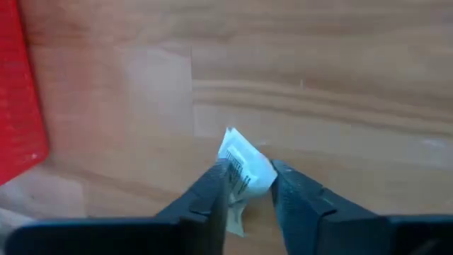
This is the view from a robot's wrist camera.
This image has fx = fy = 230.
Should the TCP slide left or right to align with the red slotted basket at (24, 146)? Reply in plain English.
I'm going with left.
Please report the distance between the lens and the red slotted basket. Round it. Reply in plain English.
0.13 metres.
